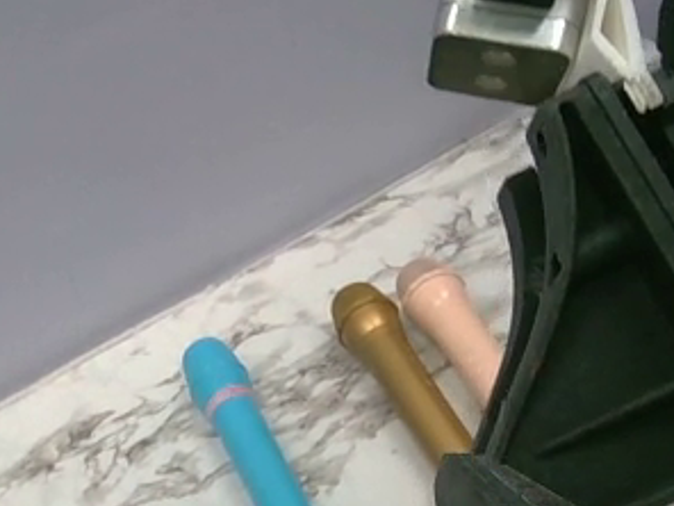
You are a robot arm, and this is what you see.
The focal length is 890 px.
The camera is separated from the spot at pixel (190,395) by 68.4 centimetres.
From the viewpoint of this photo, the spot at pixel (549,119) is 23.2 centimetres away.
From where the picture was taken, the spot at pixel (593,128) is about 22.7 centimetres away.
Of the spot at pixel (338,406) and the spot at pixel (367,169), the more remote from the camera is the spot at pixel (367,169).
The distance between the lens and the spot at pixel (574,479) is 22.5 centimetres.
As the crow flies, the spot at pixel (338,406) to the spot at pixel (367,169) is 27.0 centimetres.
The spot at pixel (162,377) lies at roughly 70.6 centimetres from the camera.
